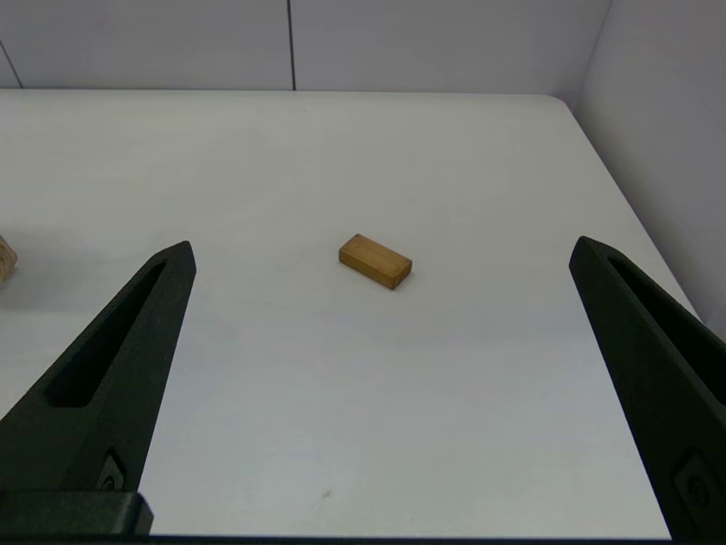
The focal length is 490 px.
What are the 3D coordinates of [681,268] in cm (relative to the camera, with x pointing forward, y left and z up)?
(49.6, -31.2, 0.4)

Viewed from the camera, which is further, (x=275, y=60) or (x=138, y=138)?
(x=275, y=60)

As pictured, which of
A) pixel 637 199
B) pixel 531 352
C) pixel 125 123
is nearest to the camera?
pixel 531 352

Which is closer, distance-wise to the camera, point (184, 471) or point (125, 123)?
point (184, 471)

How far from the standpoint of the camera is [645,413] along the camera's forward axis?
94 millimetres

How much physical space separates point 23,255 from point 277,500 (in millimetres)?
345

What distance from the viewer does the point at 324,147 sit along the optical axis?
0.603 m

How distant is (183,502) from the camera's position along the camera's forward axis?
0.287 metres

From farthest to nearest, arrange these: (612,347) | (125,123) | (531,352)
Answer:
(125,123), (531,352), (612,347)

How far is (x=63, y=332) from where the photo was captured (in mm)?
377

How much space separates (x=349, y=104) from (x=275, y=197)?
0.800 feet

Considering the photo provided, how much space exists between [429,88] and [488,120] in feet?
0.346

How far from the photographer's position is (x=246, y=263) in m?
0.445

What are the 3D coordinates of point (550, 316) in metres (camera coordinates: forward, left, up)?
(0.413, -0.155, -0.036)

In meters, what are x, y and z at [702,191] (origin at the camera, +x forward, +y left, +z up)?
(0.473, -0.317, 0.075)

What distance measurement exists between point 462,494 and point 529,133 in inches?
19.51

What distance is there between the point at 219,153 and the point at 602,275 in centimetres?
55.0

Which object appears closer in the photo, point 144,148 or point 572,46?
point 144,148

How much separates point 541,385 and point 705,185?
0.895 feet

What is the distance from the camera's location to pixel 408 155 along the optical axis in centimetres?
59.7

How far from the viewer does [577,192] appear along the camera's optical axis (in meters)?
0.550

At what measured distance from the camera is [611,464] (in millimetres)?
319

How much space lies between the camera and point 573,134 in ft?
2.133
